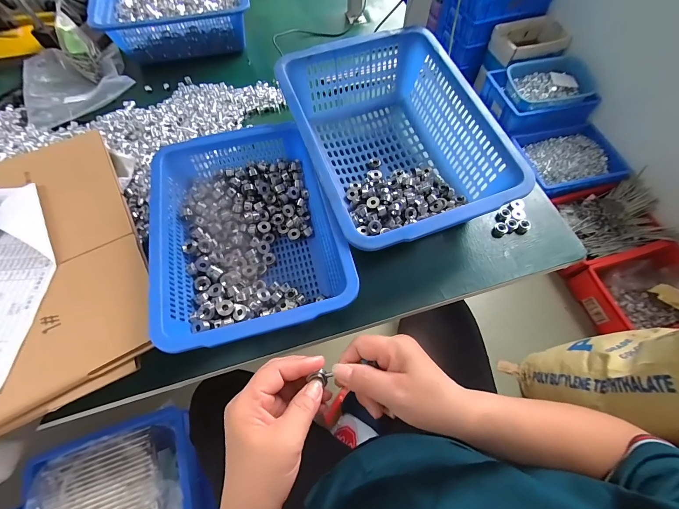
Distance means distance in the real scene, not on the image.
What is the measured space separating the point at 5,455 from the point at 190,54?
75.1 cm

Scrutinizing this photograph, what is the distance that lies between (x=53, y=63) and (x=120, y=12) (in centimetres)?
17.6

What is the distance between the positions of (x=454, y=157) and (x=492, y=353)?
114.5 centimetres

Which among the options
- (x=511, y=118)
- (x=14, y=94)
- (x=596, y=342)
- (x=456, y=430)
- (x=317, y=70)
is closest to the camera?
(x=456, y=430)

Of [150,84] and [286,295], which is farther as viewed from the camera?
[150,84]

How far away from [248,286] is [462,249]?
32.5cm

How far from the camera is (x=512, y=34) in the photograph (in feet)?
5.145

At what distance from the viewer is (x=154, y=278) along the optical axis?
357mm

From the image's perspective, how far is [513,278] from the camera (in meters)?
0.440

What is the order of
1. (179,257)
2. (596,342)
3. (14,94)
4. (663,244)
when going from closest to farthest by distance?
(179,257), (14,94), (596,342), (663,244)

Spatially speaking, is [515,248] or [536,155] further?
[536,155]

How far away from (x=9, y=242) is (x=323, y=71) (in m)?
0.508

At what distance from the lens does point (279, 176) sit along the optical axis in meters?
0.490

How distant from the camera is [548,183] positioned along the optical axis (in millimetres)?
1322

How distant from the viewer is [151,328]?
1.072 feet

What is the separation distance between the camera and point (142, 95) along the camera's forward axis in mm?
650

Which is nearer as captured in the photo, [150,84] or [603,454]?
[603,454]

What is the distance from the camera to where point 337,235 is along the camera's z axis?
1.230 ft

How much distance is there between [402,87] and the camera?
1.916 feet

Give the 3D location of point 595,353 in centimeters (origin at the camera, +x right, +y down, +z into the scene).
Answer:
(71.9, 28.0, 83.0)

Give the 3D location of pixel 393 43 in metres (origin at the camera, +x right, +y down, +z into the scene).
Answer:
(0.092, -0.356, 0.521)

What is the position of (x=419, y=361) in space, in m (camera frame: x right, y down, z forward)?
(0.070, 0.094, 0.263)

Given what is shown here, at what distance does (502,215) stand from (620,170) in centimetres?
122.1
